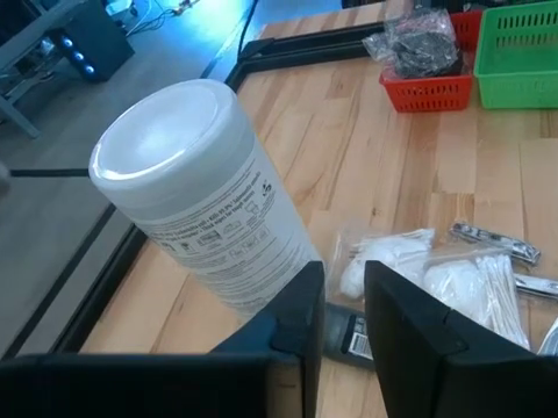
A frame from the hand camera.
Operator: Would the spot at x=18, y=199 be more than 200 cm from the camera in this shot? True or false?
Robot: true
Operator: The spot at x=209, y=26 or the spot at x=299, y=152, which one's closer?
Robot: the spot at x=299, y=152
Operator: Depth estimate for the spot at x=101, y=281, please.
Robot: 47.3 cm
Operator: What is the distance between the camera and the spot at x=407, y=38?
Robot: 46.6 cm
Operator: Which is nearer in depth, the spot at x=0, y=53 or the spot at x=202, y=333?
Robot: the spot at x=202, y=333
